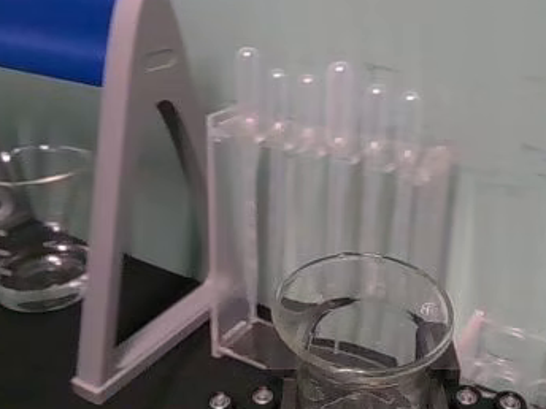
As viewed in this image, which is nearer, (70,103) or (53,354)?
(53,354)

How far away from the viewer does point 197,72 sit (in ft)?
1.630

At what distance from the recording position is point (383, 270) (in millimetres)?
165

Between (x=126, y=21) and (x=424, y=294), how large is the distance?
0.959 feet

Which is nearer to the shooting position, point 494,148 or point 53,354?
point 494,148

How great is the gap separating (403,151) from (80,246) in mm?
312

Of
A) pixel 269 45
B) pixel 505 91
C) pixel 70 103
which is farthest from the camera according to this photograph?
pixel 70 103

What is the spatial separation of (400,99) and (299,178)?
128mm

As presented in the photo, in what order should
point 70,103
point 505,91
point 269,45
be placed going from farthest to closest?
point 70,103 → point 269,45 → point 505,91

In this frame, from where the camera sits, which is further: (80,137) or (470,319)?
(80,137)

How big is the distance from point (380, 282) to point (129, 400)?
1.052 ft

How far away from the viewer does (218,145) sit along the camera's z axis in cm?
41.9

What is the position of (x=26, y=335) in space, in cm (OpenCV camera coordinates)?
(-18.7, 9.9, 50.5)

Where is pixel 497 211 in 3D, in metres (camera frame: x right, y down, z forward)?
(0.145, 0.005, 0.393)

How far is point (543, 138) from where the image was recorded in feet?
1.177

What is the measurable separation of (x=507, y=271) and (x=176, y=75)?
256 millimetres

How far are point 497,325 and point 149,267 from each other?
32.4 centimetres

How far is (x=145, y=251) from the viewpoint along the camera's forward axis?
60.8 cm

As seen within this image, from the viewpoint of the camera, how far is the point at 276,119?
404 mm

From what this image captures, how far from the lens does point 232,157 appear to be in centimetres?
43.2

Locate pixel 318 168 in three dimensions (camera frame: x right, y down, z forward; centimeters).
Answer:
(3.3, -2.6, 44.3)

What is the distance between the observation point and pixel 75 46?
41.9 centimetres

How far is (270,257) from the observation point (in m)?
0.503
